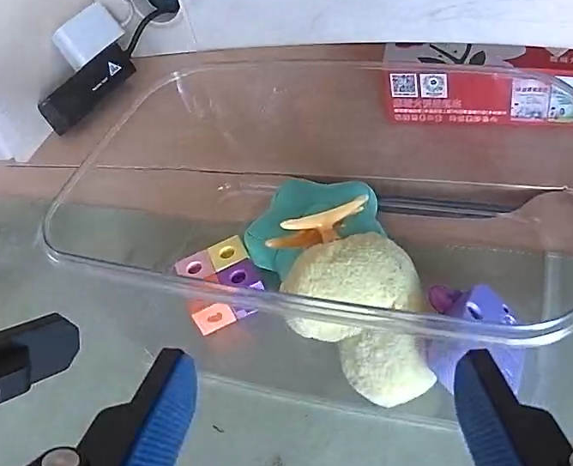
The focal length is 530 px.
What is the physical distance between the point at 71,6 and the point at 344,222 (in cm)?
41.6

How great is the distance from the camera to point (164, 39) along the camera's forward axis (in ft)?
1.73

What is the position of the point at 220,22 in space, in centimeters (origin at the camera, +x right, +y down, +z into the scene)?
(-3.6, -11.1, 26.3)

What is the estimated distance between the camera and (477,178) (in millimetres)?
318

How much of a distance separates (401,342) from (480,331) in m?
0.07

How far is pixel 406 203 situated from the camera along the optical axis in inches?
12.42

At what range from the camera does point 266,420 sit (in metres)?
0.24

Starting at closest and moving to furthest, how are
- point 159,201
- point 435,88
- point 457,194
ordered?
point 457,194
point 435,88
point 159,201

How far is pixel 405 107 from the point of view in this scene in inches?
14.18

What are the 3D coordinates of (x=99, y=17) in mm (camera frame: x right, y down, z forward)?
(-192, -214, 476)

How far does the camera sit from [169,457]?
97mm

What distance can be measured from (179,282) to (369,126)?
0.779 feet

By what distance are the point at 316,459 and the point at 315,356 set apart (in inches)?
2.14

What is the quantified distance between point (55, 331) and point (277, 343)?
141 millimetres

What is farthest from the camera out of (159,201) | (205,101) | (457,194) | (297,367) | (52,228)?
(205,101)

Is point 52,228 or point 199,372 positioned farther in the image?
point 199,372

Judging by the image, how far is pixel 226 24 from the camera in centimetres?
26.3

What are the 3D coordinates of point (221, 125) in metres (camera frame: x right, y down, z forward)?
(-0.053, -0.087, 0.421)

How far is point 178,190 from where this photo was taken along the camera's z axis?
1.232 feet

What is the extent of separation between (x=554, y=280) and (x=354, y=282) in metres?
0.12

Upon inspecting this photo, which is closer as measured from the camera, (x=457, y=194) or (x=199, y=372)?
(x=199, y=372)

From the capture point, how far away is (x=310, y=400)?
0.24 meters
